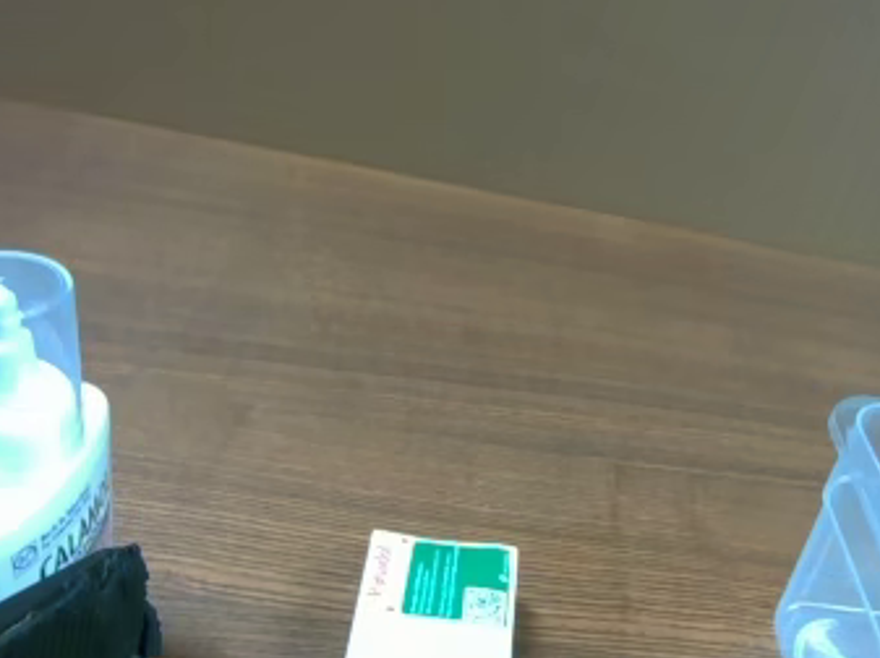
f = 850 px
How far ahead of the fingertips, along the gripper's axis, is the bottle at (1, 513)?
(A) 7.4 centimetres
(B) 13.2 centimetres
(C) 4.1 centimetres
(A) 7.4 centimetres
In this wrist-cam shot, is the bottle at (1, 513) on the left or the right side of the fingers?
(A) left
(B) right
(A) left
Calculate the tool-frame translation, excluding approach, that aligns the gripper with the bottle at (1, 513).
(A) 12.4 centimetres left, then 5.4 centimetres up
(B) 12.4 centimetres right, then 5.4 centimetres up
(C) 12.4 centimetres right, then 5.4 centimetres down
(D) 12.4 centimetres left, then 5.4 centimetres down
(D) 12.4 centimetres left, then 5.4 centimetres down
